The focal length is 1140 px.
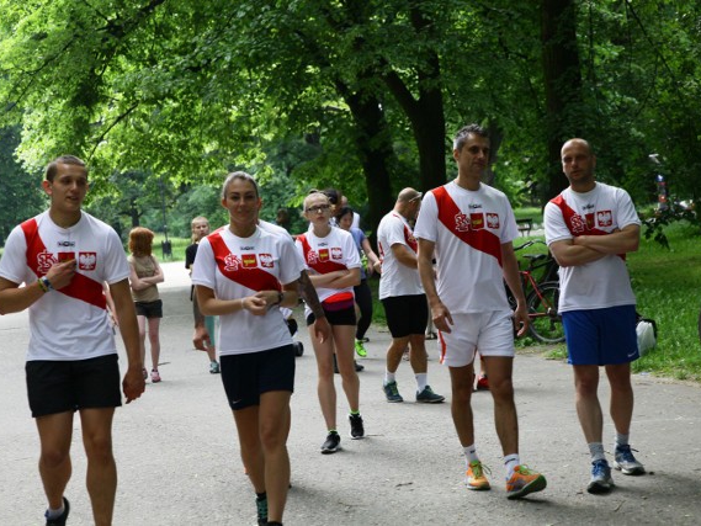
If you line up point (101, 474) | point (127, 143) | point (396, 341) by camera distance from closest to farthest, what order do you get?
point (101, 474) → point (396, 341) → point (127, 143)

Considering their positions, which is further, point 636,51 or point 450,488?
point 636,51

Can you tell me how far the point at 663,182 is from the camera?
17.6 m

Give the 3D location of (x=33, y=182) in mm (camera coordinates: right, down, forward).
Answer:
(-19829, -5015, 71351)

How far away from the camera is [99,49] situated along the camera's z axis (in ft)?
78.4

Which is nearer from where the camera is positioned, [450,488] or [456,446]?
[450,488]

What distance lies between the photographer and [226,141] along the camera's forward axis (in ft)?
88.3

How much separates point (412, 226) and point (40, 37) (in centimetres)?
1387

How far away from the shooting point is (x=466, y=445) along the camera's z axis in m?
6.66

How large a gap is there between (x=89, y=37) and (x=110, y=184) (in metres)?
5.64

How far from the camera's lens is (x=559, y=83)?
17.0 meters

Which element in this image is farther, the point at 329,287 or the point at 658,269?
the point at 658,269

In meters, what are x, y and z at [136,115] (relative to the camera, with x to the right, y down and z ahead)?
(-5.19, -3.58, 27.56)

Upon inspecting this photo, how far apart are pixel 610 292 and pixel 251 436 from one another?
229 centimetres

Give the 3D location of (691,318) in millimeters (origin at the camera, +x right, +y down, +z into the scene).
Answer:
(4135, 672, 13740)

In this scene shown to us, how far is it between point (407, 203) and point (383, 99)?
15.0 m

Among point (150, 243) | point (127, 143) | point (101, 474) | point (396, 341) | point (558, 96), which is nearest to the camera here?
point (101, 474)

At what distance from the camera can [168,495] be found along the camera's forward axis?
23.0ft

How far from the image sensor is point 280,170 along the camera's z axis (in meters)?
36.9

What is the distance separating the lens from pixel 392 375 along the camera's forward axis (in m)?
10.2

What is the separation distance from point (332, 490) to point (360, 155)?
19.5 m

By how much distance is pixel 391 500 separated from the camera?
6537 millimetres

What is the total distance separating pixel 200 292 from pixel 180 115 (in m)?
21.6
